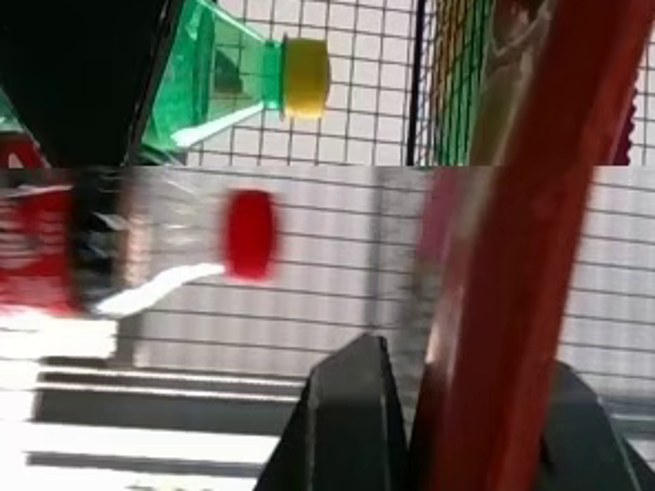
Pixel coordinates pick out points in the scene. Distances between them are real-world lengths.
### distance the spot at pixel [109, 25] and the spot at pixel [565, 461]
8.4 centimeters

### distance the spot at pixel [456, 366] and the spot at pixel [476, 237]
0.9 centimeters

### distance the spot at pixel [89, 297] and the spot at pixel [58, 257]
1.5 centimeters

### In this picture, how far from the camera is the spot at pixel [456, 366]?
6.2 centimeters

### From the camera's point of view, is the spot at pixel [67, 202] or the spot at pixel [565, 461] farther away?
the spot at pixel [67, 202]

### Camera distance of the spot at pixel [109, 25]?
11.9 centimeters

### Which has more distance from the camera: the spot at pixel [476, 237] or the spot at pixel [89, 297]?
the spot at pixel [89, 297]

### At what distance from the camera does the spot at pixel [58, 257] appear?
25.3 centimeters

